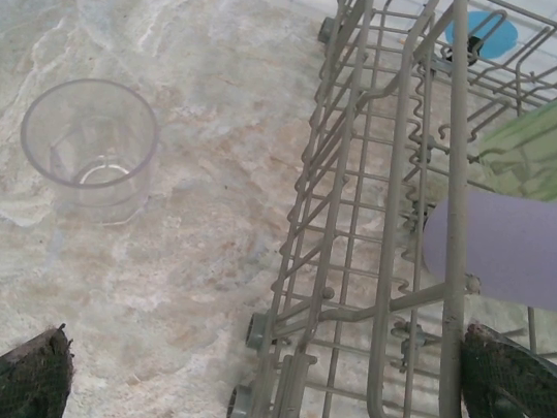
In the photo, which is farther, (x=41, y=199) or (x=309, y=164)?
(x=309, y=164)

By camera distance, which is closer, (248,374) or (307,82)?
(248,374)

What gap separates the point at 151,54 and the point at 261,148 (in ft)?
0.490

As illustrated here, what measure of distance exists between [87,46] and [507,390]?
0.430 meters

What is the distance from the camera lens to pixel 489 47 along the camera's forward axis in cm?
51.7

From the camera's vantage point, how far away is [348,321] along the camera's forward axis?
13.04 inches

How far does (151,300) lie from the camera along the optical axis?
1.007 feet

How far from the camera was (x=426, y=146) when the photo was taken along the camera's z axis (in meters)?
0.389

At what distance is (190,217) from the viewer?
343mm

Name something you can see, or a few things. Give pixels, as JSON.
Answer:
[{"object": "clear plastic tumbler", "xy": [90, 148]}]

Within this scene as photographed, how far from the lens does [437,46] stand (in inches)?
20.45

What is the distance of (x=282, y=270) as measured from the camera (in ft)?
1.128

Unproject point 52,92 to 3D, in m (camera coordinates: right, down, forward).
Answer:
(-0.148, -0.076, 0.256)

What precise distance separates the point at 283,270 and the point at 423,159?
6.67 inches

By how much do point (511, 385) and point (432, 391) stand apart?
0.295m

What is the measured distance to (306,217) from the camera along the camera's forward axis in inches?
14.47

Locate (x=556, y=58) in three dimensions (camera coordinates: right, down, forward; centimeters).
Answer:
(34.1, -18.5, 50.9)

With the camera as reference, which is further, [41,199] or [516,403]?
[41,199]
